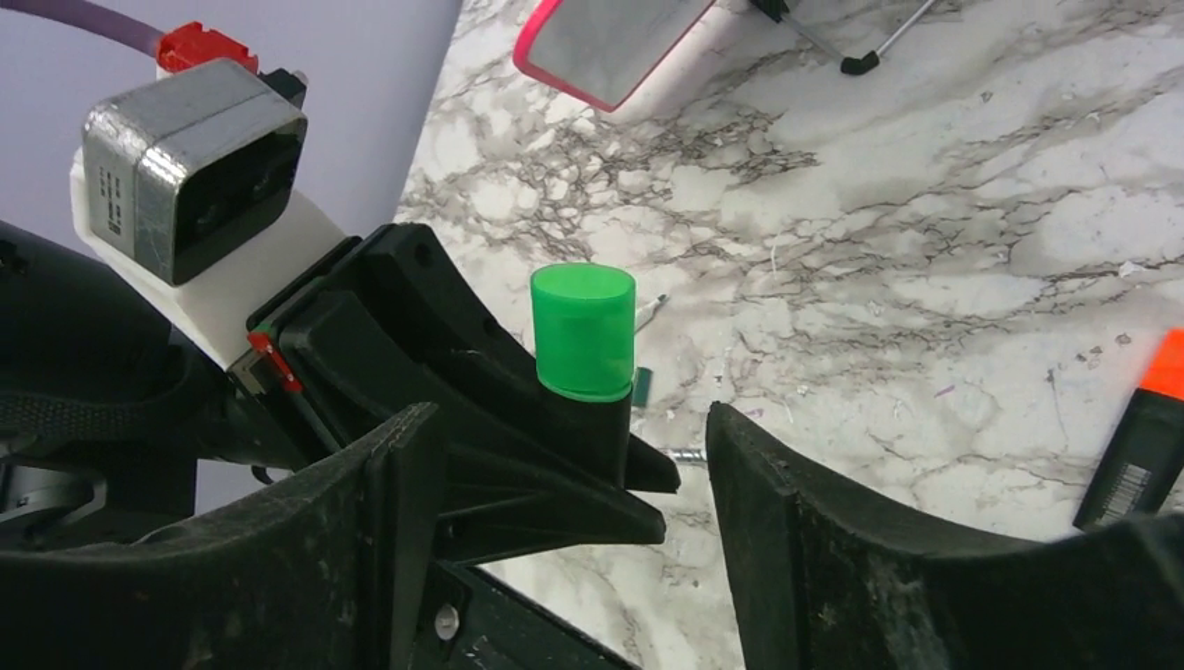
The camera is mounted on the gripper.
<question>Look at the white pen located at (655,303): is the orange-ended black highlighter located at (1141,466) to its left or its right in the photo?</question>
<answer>right</answer>
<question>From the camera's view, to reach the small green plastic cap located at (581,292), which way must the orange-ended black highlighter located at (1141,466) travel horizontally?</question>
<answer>left</answer>
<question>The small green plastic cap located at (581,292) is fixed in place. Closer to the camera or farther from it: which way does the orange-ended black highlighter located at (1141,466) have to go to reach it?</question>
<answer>closer</answer>
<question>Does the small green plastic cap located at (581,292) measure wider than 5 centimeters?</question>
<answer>no</answer>
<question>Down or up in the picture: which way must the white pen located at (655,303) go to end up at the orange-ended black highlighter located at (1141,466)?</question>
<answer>down</answer>
